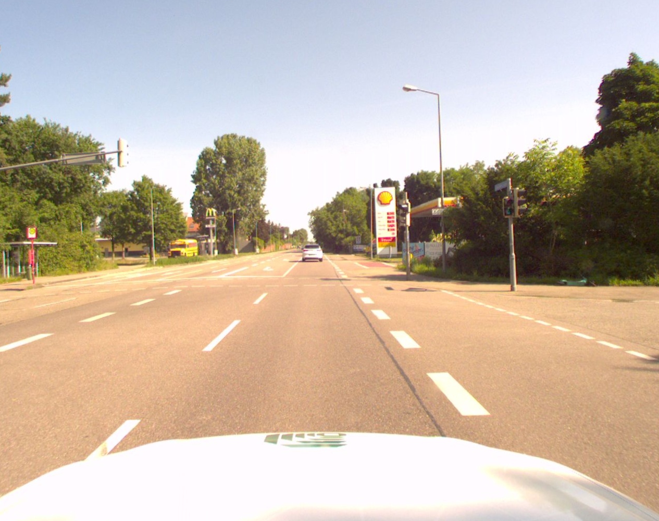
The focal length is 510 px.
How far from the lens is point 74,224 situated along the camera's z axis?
49.3 metres

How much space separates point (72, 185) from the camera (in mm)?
49367

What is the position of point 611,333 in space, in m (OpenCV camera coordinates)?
(4.34, 1.10, 8.19)

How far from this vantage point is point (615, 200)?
18248mm

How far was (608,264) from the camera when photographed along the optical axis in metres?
18.1

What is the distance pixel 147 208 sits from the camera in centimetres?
5411

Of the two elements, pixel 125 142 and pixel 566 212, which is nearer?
pixel 566 212

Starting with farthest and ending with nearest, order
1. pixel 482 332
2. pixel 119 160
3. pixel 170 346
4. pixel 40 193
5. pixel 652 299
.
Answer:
1. pixel 40 193
2. pixel 119 160
3. pixel 652 299
4. pixel 482 332
5. pixel 170 346

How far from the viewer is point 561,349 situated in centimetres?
709

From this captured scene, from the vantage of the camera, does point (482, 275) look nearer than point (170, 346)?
No

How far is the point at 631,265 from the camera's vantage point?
17810mm

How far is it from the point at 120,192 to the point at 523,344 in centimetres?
6496

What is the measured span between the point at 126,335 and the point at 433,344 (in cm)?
515

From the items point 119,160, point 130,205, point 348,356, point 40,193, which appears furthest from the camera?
point 130,205

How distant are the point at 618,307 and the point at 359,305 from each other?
5738 millimetres

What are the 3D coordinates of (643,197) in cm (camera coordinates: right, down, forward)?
(1054, -213, 1779)

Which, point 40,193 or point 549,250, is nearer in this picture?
point 549,250

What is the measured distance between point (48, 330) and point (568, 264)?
17352 millimetres

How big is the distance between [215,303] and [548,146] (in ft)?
47.7

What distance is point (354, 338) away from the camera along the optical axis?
27.0 ft

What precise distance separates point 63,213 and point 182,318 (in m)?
41.3

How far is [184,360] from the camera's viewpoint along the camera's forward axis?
262 inches

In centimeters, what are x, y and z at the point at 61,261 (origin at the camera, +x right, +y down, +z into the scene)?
(-2046, 11, 3712)
